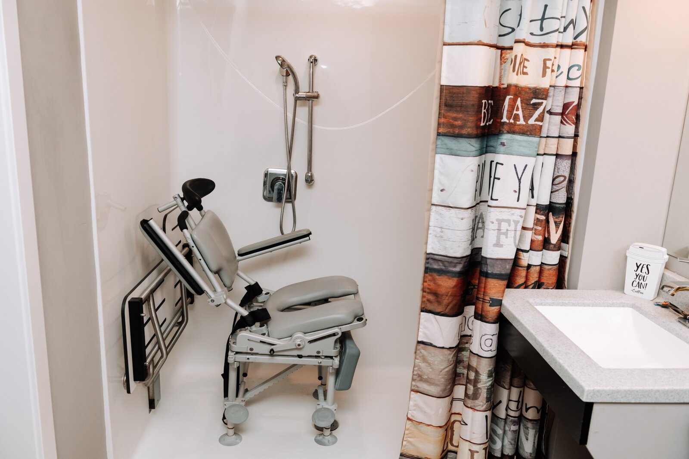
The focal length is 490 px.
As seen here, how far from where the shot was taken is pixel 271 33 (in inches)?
91.4

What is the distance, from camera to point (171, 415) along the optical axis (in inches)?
88.4

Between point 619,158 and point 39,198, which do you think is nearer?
point 39,198

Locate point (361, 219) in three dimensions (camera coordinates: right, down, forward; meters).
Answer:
(0.09, -0.05, 2.54)

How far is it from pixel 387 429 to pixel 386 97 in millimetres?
1572

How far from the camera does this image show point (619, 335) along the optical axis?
150 cm

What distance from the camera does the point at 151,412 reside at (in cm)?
223

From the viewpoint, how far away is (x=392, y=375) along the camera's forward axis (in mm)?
2682

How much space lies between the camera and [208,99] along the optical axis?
238cm

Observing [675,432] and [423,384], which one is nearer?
[675,432]

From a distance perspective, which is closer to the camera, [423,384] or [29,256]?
[29,256]

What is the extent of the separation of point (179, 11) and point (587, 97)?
1.83 m

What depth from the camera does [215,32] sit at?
2.32 metres

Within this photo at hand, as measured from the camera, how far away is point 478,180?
154 cm

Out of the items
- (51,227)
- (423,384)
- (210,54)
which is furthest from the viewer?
(210,54)

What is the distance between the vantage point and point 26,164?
1225 millimetres

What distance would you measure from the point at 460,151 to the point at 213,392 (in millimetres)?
1751

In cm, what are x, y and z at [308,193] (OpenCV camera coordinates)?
(-18, -18, 250)

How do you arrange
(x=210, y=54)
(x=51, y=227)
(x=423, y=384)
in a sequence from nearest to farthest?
(x=51, y=227), (x=423, y=384), (x=210, y=54)

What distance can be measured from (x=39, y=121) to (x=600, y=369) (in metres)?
1.56

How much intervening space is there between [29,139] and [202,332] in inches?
62.0

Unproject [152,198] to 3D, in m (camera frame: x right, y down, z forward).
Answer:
(-0.85, -0.14, 2.17)

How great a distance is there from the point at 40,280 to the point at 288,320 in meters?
0.94
